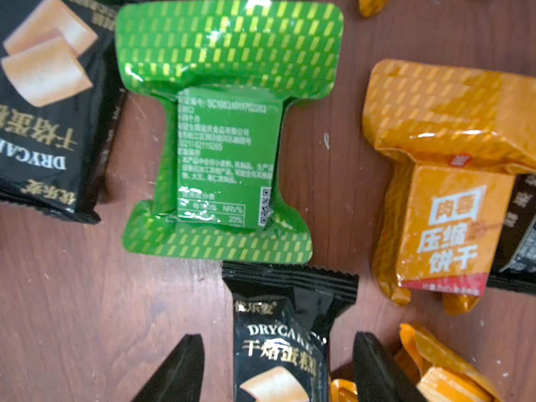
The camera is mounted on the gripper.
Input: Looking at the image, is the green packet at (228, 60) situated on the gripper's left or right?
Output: left
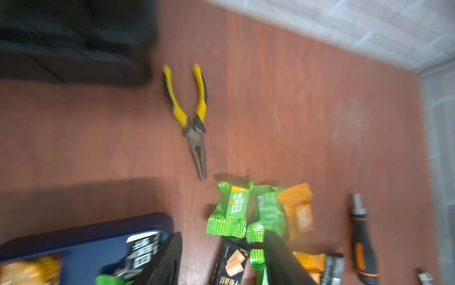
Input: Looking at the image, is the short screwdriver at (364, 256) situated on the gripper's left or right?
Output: right
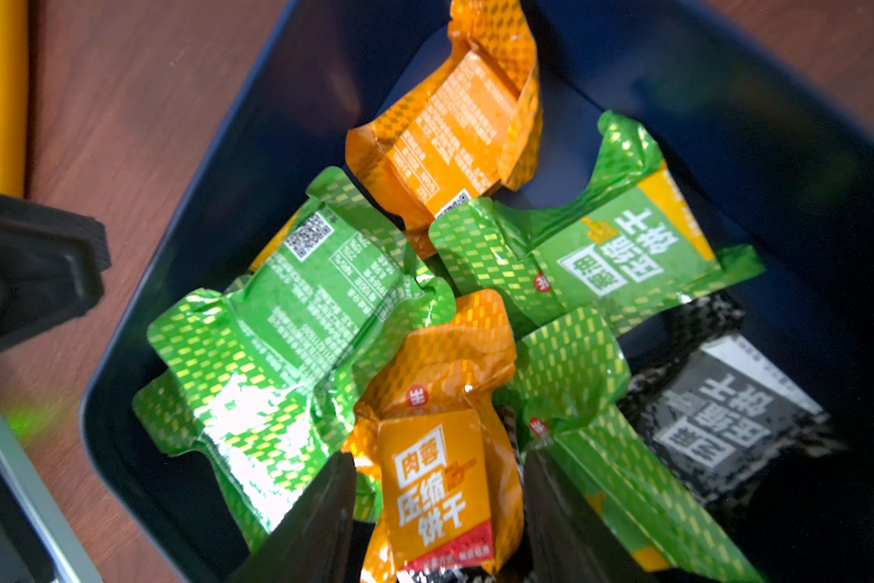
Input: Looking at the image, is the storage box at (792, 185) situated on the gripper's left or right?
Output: right
